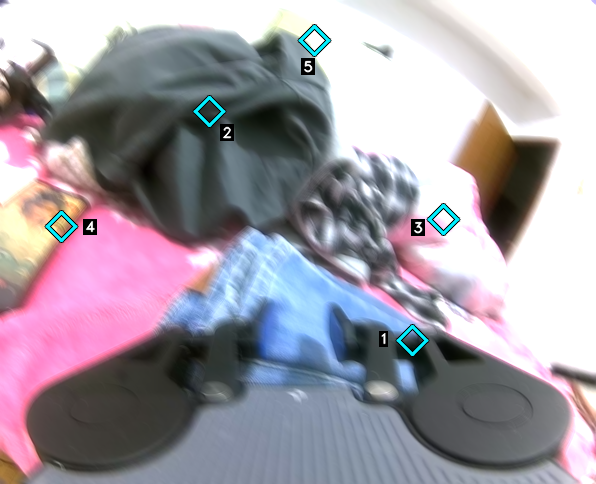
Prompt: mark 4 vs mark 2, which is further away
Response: mark 2

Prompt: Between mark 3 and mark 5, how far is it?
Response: 195.3 centimetres

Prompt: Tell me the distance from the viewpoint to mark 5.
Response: 177.8 centimetres

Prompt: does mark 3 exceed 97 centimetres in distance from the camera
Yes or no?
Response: no

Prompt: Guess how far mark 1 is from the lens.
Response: 9.3 centimetres

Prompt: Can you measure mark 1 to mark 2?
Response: 24.8 centimetres

